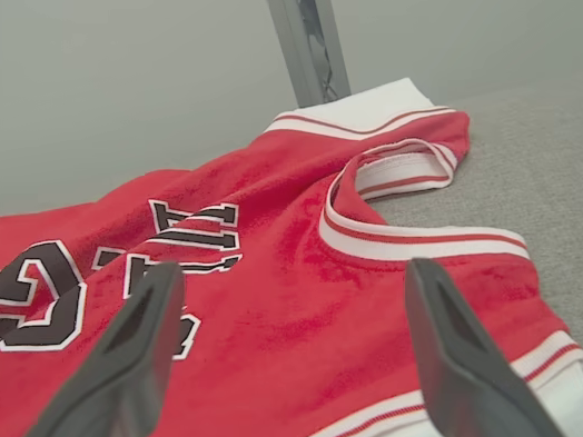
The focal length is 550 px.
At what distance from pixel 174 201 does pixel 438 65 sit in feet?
1.58

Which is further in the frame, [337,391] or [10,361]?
[10,361]

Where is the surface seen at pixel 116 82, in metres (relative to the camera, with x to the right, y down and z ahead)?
(-0.225, -0.175, 0.692)

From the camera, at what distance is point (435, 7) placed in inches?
25.31

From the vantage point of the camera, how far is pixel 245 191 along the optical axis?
1.005ft

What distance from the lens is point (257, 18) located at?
2.124 ft

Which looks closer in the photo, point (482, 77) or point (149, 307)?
point (149, 307)

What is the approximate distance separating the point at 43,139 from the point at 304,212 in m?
0.57

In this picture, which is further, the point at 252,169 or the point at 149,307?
the point at 252,169

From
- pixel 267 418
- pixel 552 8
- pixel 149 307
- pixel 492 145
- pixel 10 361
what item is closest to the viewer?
pixel 149 307

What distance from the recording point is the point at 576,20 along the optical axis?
640 millimetres

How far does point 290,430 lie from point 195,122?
0.58 m

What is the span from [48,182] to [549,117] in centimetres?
66.6

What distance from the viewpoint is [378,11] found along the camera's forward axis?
650mm

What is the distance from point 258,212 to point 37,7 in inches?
19.95

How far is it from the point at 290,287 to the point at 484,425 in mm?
181

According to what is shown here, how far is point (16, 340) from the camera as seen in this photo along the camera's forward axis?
0.26 meters

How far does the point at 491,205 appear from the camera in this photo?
27.7cm

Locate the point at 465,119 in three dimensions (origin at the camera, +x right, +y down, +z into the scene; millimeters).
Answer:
(108, -62, 340)

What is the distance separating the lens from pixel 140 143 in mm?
741

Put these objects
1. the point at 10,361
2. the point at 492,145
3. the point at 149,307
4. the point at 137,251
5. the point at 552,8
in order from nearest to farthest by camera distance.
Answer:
the point at 149,307, the point at 10,361, the point at 137,251, the point at 492,145, the point at 552,8

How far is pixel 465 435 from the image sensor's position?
0.08 meters

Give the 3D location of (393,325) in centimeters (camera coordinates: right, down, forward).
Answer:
(3.8, 4.0, 20.9)
